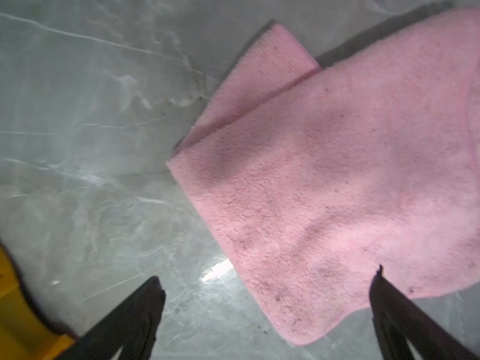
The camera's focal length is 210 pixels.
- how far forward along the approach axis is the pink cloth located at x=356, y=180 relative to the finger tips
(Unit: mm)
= 46
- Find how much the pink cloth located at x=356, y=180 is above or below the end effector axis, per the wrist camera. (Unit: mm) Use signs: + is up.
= 28
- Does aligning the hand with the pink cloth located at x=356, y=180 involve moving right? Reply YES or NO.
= YES.
